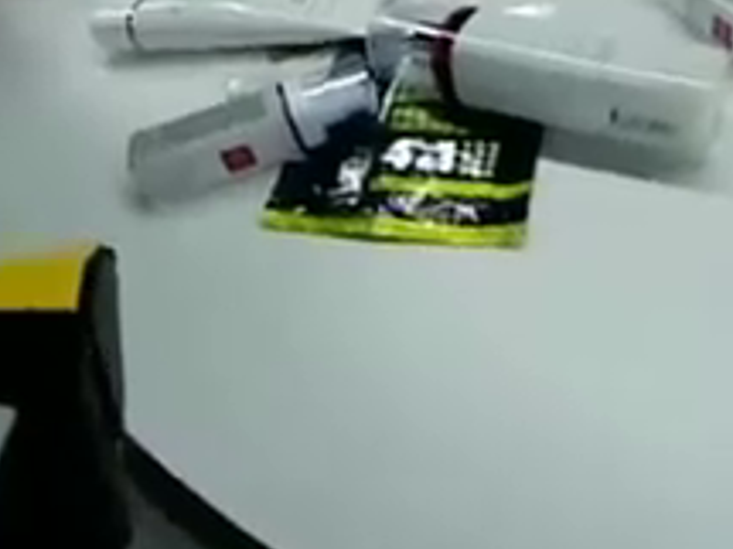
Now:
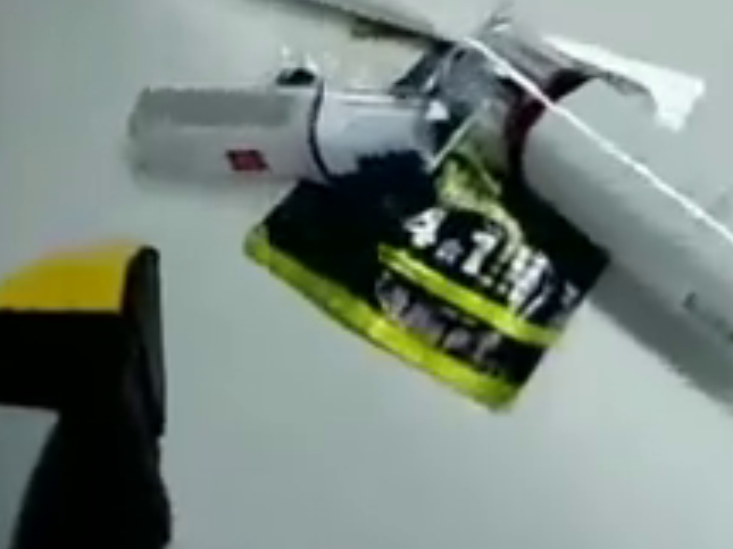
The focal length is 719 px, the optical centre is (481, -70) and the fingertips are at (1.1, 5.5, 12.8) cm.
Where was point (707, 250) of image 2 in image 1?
[611, 77]
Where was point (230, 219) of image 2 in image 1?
[239, 211]
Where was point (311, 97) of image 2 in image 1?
[275, 90]
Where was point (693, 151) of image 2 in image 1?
[569, 27]
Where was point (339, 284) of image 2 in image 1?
[349, 216]
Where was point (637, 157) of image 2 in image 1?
[532, 45]
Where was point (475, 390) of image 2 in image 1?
[488, 241]
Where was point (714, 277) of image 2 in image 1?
[623, 90]
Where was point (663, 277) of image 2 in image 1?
[588, 112]
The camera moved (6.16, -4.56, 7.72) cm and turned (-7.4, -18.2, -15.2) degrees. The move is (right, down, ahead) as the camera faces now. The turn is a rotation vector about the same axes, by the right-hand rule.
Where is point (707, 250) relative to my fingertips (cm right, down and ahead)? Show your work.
Same point in image 1: (611, 77)
Lens distortion: too large to triangulate
Estimated depth ≈ 18.8 cm
Right of the camera ≈ 6.6 cm
Down from the camera ≈ 9.4 cm
From the fingertips = (right, down, depth) - fingertips = (6.6, 9.4, 18.8) - (1.1, 5.5, 12.8) = (5.5, 3.9, 6.0) cm
Between the fingers? no
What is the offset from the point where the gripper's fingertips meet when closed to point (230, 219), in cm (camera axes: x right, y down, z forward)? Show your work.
Same point in image 1: (239, 211)
Lens distortion: noticeable, but triangulation still works here
Corrected for the turn = (239, 211) rotated by (7.4, 18.2, 15.2) degrees = (431, 58)
Parallax in x = 431 - 230 = 201 px
Pixels from centre = 431 - 481 = -50 px
Depth = (focal length * move right - pixels from centre * move ahead) / parallax = (719 * 6.16 - (-50) * 7.72) / 201 = (4429.04 - (-386)) / 201 = 4815.04 / 201 = 24.0 cm
Right of the camera ≈ -9.3 cm
Down from the camera ≈ 10.8 cm
From the fingertips = (right, down, depth) - fingertips = (-9.3, 10.8, 24.0) - (1.1, 5.5, 12.8) = (-10.4, 5.3, 11.2) cm
Between the fingers? no
